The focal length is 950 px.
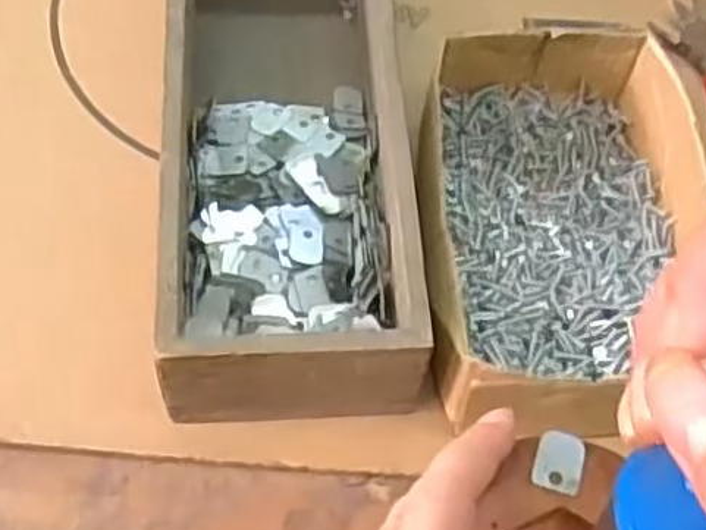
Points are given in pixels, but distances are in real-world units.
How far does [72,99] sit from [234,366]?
0.648 ft

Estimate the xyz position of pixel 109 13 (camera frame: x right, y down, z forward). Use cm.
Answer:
(-12.6, -12.8, 49.7)

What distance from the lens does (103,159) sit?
453mm

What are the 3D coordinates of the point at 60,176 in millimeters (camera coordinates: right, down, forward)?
(-138, -41, 447)

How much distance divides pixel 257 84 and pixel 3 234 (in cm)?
14.0

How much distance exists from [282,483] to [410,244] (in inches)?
4.44

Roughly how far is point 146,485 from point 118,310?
0.08m

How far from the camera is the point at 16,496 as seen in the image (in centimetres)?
37.4

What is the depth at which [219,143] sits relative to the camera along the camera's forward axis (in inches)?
17.32

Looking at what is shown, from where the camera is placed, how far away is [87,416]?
38.1 cm

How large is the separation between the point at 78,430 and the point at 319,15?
0.25m

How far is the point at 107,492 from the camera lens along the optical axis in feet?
1.24

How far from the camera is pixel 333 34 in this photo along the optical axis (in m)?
0.49

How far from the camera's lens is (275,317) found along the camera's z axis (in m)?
0.38

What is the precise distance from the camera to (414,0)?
520mm

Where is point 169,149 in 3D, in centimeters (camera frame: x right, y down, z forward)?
(-7.3, -4.5, 37.7)

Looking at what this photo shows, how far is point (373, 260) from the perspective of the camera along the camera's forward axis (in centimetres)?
39.8
